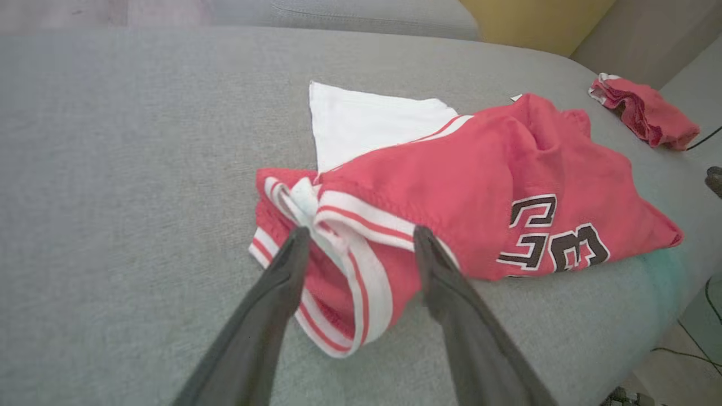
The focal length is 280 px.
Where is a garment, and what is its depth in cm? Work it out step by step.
Pixel: (655, 120)
Edges: (629, 127), (658, 93)
Apparent size = sqrt((658 - 629)**2 + (127 - 93)**2) = 45 px
Actual size ~ 6.1 cm
Distance = focal length * actual size / apparent size = 280 * 6.1 / 45 = 38.0 cm
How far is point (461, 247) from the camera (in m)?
0.143
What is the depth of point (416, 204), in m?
0.140
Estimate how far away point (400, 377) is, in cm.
15.2
